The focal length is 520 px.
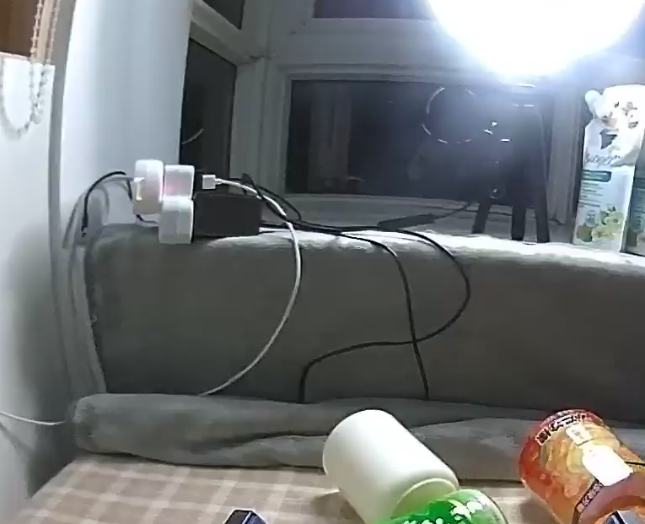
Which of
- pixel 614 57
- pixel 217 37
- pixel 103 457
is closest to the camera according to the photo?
pixel 103 457

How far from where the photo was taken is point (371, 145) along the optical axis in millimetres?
1249

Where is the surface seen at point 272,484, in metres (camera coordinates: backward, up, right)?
(-0.410, -0.184, -0.047)

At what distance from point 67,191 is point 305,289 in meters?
0.299

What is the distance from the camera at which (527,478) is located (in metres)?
0.351

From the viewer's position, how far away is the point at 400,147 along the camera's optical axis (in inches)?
48.70

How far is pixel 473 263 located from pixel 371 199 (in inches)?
32.76

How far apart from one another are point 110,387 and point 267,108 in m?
0.851

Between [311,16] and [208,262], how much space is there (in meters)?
0.919

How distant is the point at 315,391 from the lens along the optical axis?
18.79 inches

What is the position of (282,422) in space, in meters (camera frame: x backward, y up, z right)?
(-0.445, -0.139, -0.038)

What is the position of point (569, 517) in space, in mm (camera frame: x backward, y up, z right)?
(-290, -170, 165)

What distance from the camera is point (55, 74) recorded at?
48.5 centimetres

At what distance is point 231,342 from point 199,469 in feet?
0.400

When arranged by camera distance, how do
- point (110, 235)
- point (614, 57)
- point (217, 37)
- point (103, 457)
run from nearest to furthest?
point (103, 457), point (110, 235), point (217, 37), point (614, 57)

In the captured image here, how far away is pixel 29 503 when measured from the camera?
1.216 ft

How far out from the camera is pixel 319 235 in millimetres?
473

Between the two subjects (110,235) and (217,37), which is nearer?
(110,235)

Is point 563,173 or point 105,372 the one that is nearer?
point 105,372

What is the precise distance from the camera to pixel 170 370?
1.649 feet

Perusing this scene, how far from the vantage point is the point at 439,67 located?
1.143 m

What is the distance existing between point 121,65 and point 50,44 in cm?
14.3

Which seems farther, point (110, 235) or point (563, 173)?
point (563, 173)
